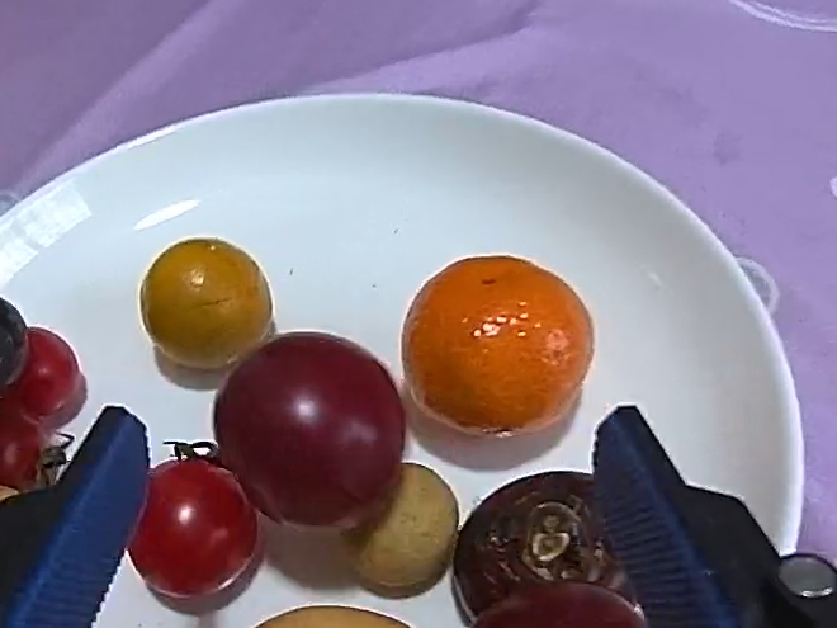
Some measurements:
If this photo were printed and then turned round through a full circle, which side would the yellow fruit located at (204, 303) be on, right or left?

left

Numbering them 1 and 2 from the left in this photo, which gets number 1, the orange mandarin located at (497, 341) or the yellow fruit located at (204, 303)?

the yellow fruit

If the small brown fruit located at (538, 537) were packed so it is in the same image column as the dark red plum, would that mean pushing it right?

no

